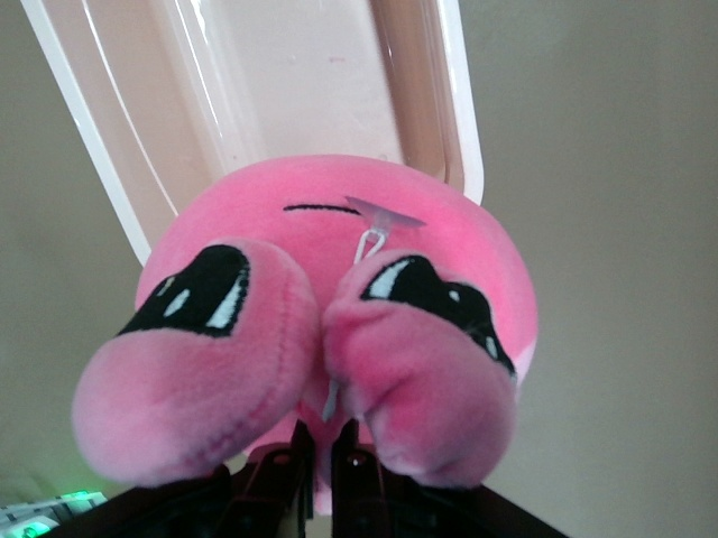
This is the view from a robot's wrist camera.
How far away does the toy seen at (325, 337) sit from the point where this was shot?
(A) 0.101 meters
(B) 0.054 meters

A

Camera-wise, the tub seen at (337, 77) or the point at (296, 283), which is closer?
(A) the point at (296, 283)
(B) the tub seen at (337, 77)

A

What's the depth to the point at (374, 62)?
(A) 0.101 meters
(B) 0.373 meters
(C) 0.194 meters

B

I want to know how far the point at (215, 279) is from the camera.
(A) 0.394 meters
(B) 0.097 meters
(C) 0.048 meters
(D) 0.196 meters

B

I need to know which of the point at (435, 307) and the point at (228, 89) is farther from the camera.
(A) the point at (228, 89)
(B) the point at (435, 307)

A

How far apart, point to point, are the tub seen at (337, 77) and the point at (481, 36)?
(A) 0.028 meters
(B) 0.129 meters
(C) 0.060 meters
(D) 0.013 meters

B

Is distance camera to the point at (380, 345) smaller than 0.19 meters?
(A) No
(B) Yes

B

